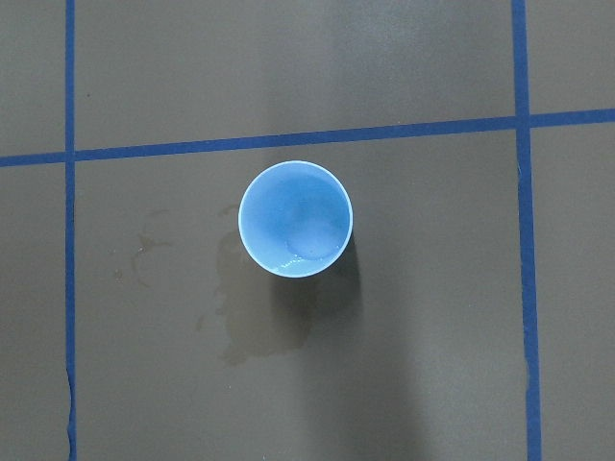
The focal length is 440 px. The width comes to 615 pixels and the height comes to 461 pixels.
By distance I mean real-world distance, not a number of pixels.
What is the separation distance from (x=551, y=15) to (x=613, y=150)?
112 mm

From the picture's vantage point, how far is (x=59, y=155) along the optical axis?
421mm

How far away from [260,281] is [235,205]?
0.230 feet

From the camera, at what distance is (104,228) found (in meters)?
0.410

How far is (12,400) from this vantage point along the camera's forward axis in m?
0.428

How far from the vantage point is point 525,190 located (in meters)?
0.337

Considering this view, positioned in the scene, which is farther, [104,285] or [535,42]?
[104,285]

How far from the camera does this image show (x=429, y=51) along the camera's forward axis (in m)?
0.353

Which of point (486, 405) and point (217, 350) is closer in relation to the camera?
point (486, 405)

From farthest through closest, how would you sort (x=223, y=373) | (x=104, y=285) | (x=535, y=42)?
1. (x=104, y=285)
2. (x=223, y=373)
3. (x=535, y=42)

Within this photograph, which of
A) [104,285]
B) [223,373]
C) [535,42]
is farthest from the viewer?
[104,285]

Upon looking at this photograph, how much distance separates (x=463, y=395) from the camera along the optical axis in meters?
0.344

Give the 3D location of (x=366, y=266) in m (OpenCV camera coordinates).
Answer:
(0.048, 0.031, 0.361)

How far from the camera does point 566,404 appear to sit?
32.9 cm

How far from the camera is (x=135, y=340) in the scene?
402 mm

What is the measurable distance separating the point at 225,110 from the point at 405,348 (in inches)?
9.89

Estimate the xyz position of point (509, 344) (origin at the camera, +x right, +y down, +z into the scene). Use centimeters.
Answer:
(15.4, 8.8, 33.8)

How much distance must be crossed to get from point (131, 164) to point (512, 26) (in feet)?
1.116

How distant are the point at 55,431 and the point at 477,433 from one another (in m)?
0.379

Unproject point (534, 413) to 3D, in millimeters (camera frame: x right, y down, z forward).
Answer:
(171, 139, 334)

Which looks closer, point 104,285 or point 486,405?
point 486,405

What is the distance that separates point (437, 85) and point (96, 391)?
1.322 ft

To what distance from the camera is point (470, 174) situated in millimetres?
345
